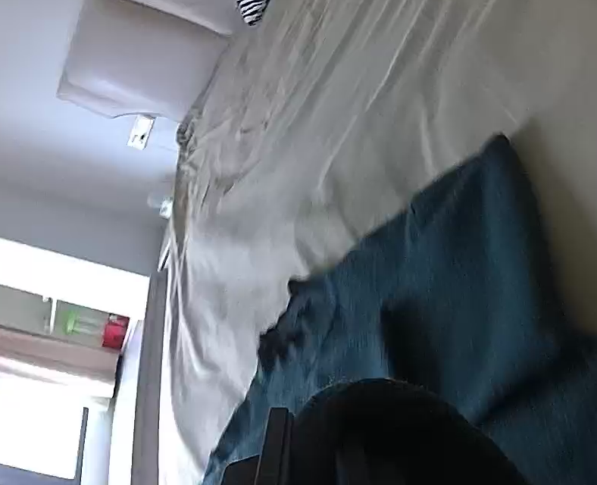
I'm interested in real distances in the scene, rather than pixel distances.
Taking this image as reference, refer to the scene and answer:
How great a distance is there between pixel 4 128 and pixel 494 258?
8.109 feet

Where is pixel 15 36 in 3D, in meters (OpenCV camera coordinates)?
(-1.263, -0.970, 1.714)

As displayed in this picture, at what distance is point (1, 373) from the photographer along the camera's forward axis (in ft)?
7.442

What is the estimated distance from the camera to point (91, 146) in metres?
2.170

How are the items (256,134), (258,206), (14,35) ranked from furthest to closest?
(14,35) > (256,134) > (258,206)

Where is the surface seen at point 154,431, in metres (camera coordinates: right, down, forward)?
(-0.547, 0.692, 1.615)

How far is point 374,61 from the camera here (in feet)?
1.612

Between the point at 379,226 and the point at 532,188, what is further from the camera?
the point at 379,226

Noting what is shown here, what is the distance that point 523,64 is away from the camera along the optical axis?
27.9 cm

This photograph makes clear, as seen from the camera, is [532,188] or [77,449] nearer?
[532,188]

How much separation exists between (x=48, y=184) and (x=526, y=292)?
2.566 metres

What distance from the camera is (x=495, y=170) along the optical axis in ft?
0.877

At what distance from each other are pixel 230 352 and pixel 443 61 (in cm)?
46.2

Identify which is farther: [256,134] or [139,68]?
[139,68]

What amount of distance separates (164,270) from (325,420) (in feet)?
7.271

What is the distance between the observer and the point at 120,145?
7.144 ft

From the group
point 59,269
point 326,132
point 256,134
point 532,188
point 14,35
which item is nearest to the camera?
point 532,188

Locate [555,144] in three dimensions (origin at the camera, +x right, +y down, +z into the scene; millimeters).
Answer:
(145, -61, 239)

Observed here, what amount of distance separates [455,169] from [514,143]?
49 millimetres

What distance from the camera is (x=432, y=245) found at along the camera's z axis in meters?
0.305

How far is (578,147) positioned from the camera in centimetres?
22.3

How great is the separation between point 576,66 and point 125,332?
265.4 centimetres

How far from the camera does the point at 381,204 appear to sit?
1.305 ft
